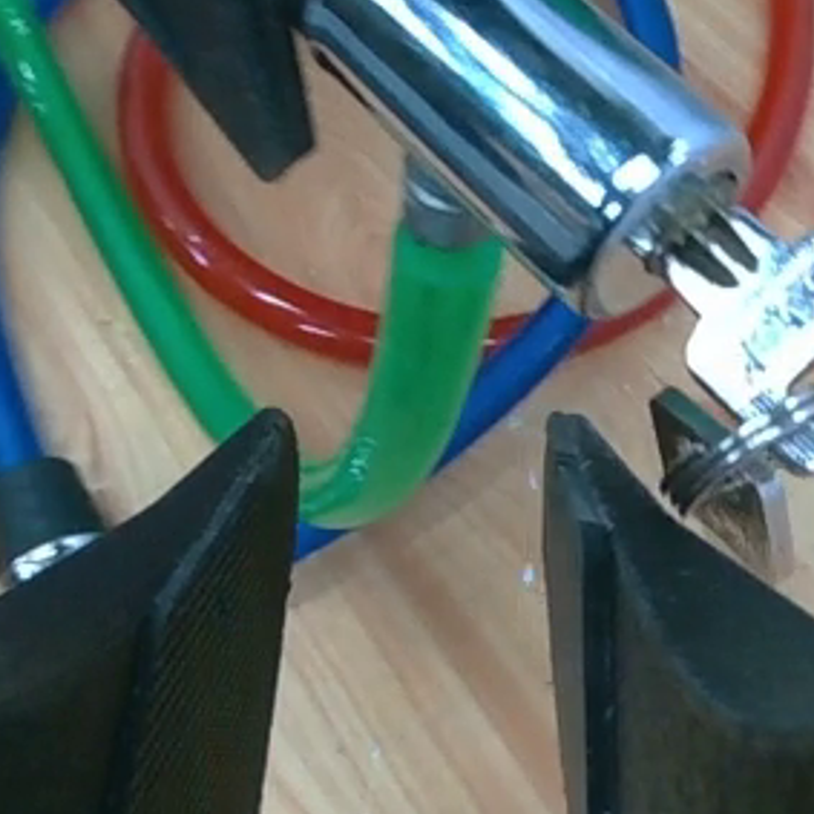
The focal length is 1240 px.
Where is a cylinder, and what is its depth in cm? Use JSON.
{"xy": [562, 133], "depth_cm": 10.3}
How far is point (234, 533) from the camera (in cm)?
11.0
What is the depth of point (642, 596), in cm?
8.9
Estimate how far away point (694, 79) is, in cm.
33.2
